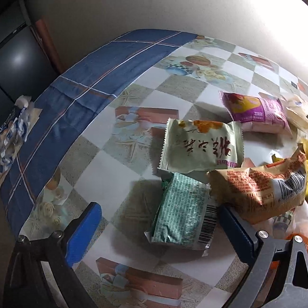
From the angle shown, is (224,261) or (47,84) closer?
(224,261)

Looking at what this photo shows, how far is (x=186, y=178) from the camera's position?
12.2cm

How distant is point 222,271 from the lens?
98 millimetres

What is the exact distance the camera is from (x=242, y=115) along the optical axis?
142mm

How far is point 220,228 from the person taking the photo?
0.120 meters

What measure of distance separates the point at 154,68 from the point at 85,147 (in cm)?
19.3

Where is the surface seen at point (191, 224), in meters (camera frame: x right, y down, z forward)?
(0.030, 0.057, 0.105)

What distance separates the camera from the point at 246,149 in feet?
0.502

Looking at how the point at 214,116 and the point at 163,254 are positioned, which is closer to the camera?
the point at 163,254

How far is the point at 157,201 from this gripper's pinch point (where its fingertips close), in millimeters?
15

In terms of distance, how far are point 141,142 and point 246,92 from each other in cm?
19.9

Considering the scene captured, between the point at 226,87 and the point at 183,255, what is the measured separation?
9.74 inches

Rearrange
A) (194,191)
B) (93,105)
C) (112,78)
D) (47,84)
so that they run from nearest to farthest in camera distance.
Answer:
(194,191), (93,105), (112,78), (47,84)

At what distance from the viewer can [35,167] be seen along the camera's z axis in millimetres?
188

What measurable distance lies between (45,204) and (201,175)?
0.212 m

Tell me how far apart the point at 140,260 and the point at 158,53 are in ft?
1.241

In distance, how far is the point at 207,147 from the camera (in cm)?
13.6

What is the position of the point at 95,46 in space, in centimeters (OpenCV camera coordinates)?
(-33.8, -62.1, 61.9)

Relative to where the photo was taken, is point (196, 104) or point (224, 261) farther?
point (196, 104)

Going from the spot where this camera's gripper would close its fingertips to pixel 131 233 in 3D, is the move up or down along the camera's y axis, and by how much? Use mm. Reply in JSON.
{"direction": "down", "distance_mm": 37}

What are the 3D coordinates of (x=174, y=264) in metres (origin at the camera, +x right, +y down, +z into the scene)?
(0.019, 0.107, 0.111)

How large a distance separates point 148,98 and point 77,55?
1.002m

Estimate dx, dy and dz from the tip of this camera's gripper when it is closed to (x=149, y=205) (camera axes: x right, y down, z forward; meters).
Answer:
(-0.009, 0.010, 0.014)

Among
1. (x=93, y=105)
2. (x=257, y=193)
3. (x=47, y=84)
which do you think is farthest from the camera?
(x=47, y=84)

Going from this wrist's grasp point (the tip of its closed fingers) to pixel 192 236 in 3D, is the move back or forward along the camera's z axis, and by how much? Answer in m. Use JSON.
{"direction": "back", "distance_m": 0.027}

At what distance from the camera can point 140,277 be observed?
0.107 metres
